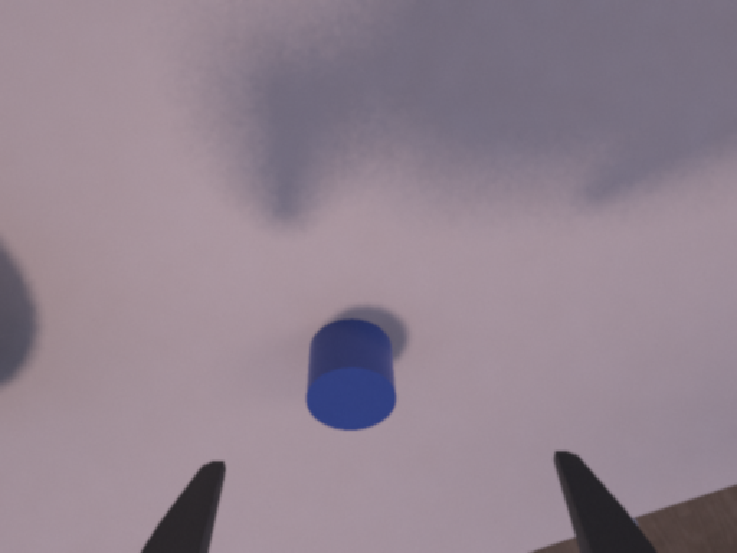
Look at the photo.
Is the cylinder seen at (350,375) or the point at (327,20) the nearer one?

the point at (327,20)

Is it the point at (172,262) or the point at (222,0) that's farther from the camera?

the point at (172,262)

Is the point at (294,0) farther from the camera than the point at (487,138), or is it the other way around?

the point at (487,138)

